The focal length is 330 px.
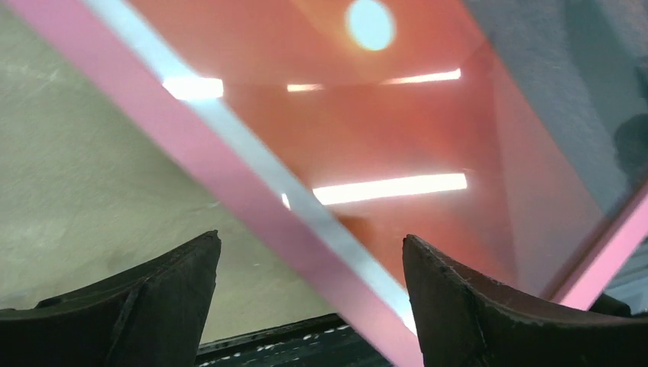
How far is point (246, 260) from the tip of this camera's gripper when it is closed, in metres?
0.101

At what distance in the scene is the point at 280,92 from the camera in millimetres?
159

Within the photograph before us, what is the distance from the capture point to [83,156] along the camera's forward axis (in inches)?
6.88

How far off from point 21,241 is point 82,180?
0.143 ft

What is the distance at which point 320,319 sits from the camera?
0.279 metres

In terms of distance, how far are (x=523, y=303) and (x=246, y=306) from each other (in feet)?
0.676

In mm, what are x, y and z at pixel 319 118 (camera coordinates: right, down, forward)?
(-5, -34, 164)

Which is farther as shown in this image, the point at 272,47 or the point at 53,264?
the point at 53,264

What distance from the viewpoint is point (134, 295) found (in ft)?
0.263

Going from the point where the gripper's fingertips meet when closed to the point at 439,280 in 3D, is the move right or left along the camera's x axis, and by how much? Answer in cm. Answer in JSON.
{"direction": "right", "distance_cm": 4.2}

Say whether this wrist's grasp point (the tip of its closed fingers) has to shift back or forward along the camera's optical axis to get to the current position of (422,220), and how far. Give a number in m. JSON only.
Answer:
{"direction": "forward", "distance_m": 0.041}

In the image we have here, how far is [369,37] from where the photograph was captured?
170 millimetres

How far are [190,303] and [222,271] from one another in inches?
4.59

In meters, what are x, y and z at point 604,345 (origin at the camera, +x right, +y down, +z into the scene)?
(0.039, 0.022, 0.046)

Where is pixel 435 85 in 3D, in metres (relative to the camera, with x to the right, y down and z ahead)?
(0.059, -0.056, 0.182)

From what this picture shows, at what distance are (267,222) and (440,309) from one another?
0.079 metres

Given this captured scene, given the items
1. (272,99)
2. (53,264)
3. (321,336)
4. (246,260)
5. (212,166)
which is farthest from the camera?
(321,336)

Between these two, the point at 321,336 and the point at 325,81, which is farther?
the point at 321,336

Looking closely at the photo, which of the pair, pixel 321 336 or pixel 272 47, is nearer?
pixel 272 47

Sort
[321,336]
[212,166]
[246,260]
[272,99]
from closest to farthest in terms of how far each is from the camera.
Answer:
[212,166] < [272,99] < [246,260] < [321,336]

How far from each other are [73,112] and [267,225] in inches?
4.78

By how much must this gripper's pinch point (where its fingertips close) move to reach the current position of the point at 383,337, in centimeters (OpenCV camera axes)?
(3.5, 5.0, 1.2)

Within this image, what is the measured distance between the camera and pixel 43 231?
176 mm

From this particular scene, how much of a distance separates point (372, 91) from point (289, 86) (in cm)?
4.4

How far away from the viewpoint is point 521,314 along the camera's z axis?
0.209 feet

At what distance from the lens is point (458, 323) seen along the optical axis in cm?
8.7

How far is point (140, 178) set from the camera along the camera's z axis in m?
0.189
